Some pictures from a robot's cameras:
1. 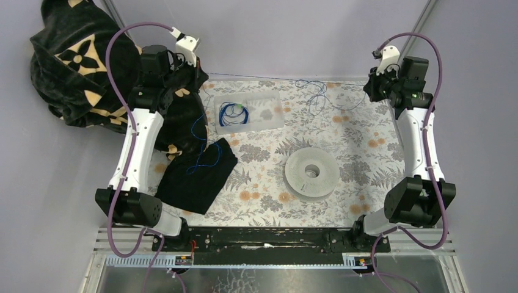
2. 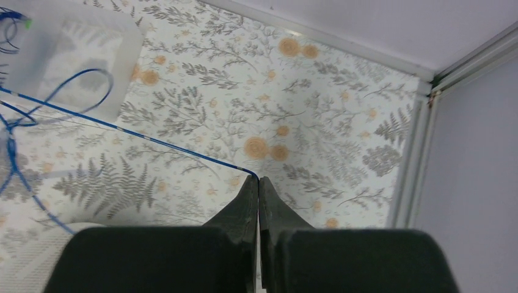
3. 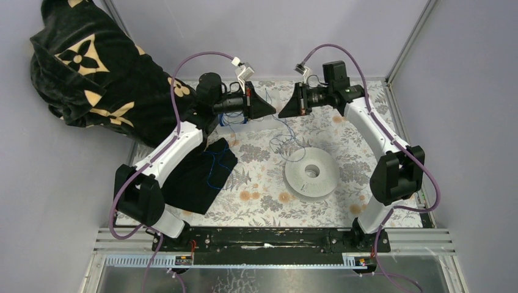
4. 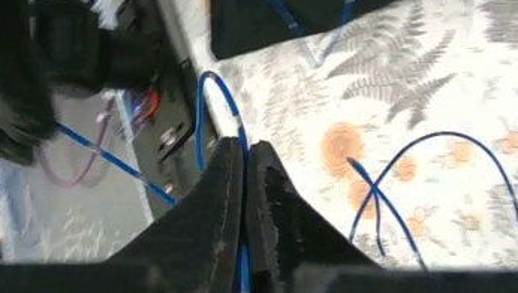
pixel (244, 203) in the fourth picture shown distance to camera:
4.1 in.
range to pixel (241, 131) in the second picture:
17.8 in.
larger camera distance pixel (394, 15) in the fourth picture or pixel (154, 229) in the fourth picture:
Pixel (394, 15) in the fourth picture.
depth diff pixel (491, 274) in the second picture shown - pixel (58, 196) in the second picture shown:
-3.9 in.
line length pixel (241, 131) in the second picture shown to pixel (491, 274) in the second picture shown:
15.1 in.
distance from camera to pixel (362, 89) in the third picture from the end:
19.1 in.
